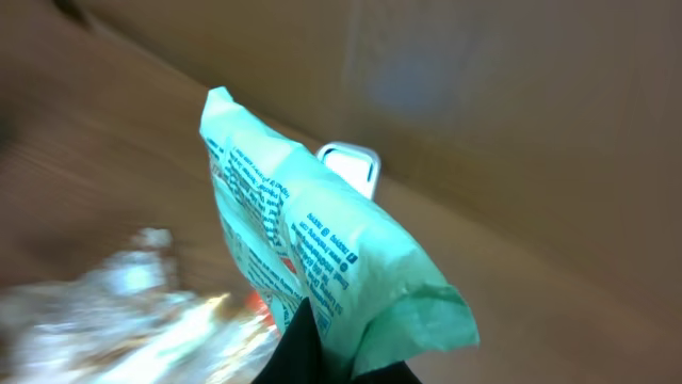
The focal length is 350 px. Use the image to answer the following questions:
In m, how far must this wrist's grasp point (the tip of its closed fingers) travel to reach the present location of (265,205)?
0.038

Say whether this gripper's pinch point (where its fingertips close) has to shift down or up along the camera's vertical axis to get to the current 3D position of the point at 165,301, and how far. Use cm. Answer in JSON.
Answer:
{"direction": "down", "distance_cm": 10.3}

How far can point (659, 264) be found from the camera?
472mm

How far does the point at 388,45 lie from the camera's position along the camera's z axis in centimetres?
42.7

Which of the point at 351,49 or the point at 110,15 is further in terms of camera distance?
the point at 110,15

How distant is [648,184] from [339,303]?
480mm

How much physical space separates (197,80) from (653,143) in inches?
27.02

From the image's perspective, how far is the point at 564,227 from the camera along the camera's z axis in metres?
0.510

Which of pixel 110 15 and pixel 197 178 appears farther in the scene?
pixel 110 15

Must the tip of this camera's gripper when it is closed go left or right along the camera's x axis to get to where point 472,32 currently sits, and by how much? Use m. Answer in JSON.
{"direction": "right", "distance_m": 0.144}

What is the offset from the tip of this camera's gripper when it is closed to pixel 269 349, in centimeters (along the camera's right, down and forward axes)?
(-8.1, 15.3, 31.3)

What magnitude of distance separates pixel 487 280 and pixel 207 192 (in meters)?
0.444

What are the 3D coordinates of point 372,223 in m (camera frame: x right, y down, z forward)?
(0.008, 0.008, 0.083)

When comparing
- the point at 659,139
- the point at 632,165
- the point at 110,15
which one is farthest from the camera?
the point at 110,15

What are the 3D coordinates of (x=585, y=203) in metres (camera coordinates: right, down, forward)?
(0.331, 0.017, 0.458)

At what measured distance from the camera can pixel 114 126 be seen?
0.585m

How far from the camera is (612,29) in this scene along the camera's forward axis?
30.4cm

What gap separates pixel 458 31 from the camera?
1.218 feet

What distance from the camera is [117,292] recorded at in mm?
422

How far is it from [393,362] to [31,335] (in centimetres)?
50.7

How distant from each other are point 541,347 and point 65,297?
2.026ft

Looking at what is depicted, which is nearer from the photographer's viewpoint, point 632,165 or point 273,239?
point 273,239

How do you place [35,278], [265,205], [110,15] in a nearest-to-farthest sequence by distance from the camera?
1. [265,205]
2. [35,278]
3. [110,15]

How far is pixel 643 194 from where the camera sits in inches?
16.05

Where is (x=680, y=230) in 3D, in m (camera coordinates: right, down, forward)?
(0.419, 0.049, 0.419)

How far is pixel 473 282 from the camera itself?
503 millimetres

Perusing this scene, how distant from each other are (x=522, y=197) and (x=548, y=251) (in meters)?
0.107
